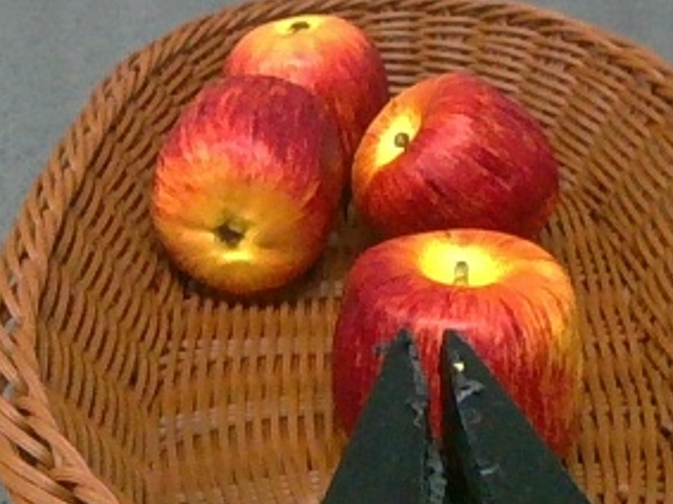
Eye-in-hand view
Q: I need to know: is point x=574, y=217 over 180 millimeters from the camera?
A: yes
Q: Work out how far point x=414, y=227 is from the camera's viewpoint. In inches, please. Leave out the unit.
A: 12.3
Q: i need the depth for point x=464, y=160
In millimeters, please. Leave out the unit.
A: 304
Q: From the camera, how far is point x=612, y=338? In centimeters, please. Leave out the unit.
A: 32.8
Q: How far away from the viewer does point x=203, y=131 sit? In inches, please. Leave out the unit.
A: 12.0
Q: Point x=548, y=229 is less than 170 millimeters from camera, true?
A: no
